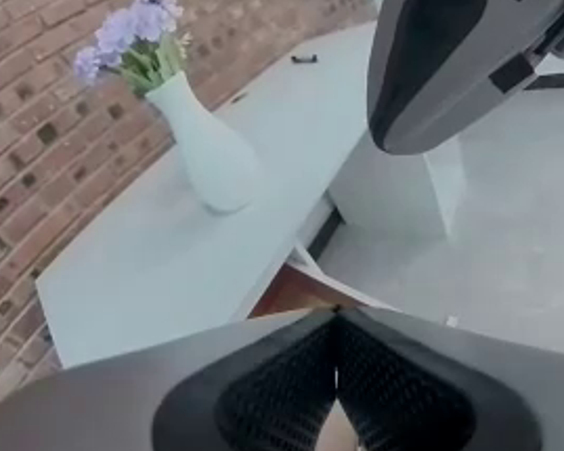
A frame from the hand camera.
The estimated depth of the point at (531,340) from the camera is 73.2 cm.
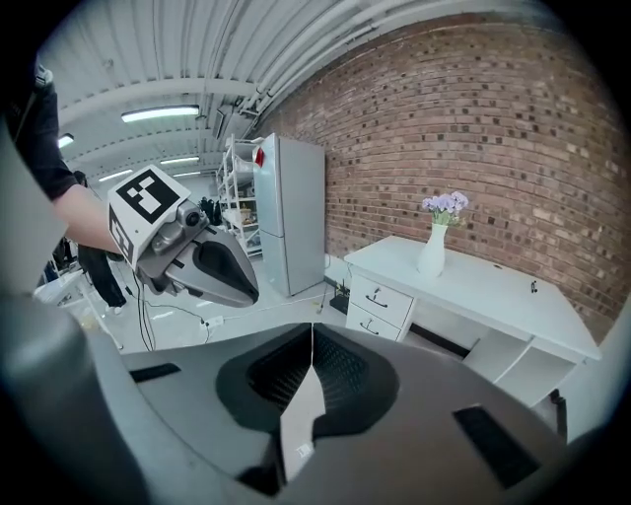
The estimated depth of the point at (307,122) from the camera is 145.6 cm.
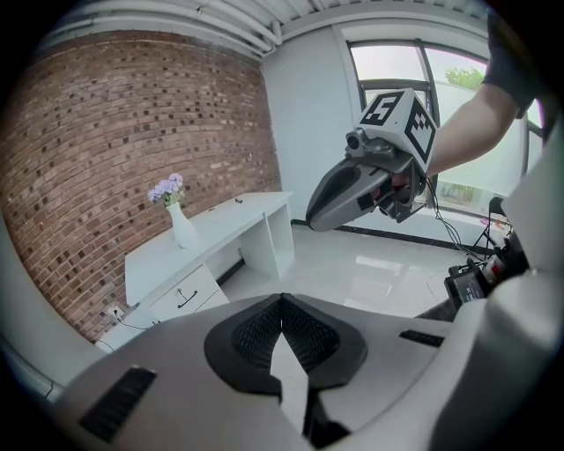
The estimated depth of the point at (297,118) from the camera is 143.0 cm.
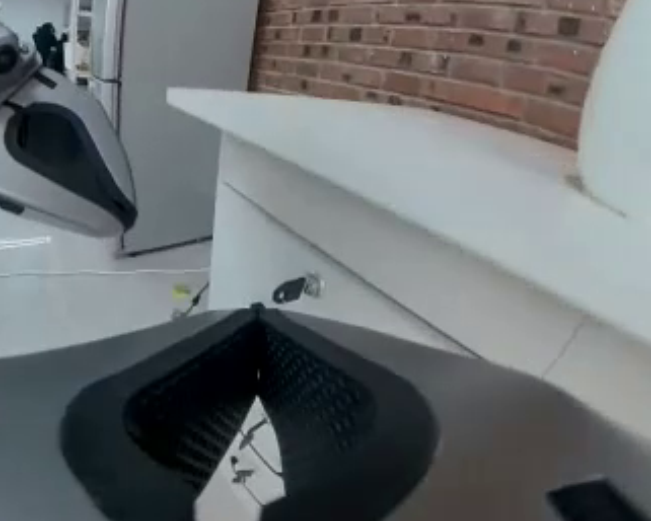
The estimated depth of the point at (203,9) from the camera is 72.2 cm.
